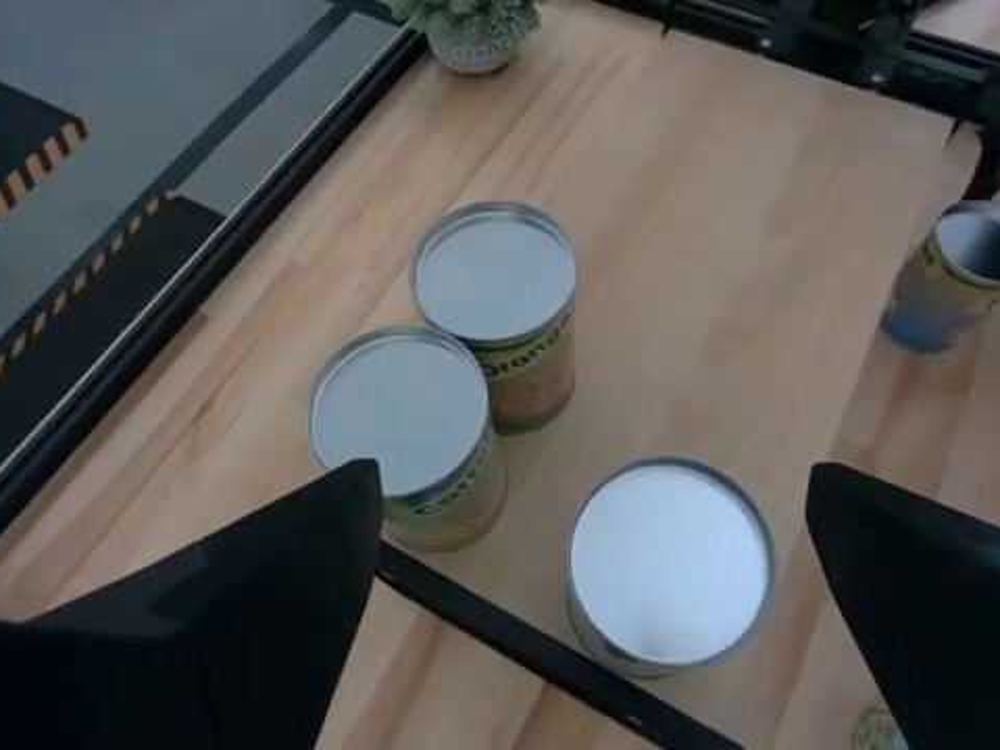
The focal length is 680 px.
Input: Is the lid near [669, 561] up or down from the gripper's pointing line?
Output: down
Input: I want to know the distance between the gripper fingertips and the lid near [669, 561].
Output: approximately 4.8 inches
